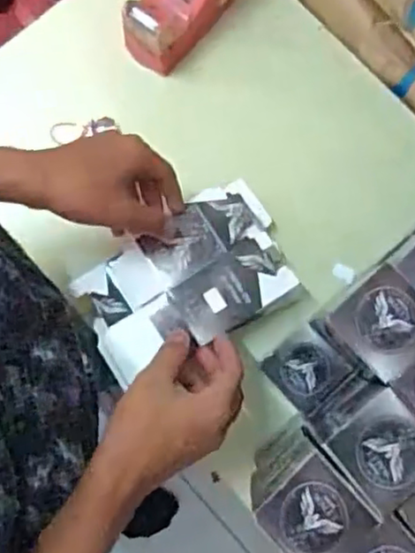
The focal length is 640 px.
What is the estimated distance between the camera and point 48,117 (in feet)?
2.268

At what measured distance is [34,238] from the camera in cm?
66.3

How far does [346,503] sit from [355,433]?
0.044 metres

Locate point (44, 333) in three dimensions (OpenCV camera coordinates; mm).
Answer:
(-122, 41, 493)

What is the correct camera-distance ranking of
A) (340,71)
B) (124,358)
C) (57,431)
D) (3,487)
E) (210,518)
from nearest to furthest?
(3,487) → (57,431) → (124,358) → (340,71) → (210,518)

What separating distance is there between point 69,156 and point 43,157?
1.9cm

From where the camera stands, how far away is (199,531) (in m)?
1.319

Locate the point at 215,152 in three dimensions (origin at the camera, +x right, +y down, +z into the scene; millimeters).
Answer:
(8, -138, 695)

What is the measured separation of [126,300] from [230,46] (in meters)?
0.294

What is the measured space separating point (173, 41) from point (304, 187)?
0.208 meters

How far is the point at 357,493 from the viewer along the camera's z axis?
1.382 ft

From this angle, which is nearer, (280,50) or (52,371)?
(52,371)

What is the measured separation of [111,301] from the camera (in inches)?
23.63

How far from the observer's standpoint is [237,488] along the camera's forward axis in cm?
130.8

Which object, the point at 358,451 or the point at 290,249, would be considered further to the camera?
the point at 290,249

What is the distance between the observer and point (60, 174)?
0.480 m

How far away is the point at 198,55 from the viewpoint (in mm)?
669

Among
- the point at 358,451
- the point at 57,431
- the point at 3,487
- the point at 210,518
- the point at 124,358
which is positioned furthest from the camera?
the point at 210,518

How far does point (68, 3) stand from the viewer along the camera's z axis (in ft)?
2.180

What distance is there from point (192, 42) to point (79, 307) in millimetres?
301

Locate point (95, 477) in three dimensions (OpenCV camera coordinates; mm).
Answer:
(-75, 134, 453)

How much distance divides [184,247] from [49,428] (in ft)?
0.678
